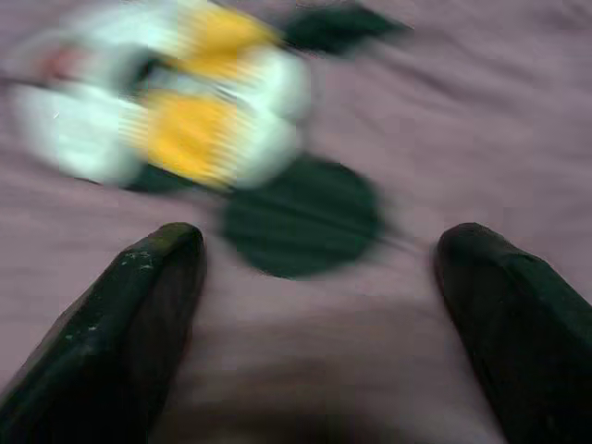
Input: Give me the depth of the point at 90,116. (in centimetres)
Output: 12.5 centimetres.
Input: Of the point at 335,343 and the point at 498,106, which one is farther from the camera?
Output: The point at 498,106.
Input: Which is the more faraway one, the point at 261,231 or the point at 160,275?
Output: The point at 261,231.
Input: How far back from the lens is the point at 438,386? (in centimetres)
Output: 8.4 centimetres.
Input: does the camera sit more than 20 centimetres from the point at 88,189
Reply YES or NO.
Output: NO.
Input: Distance of the point at 498,106 relative to the point at 438,386? (in centimetres)
Output: 8.8 centimetres.
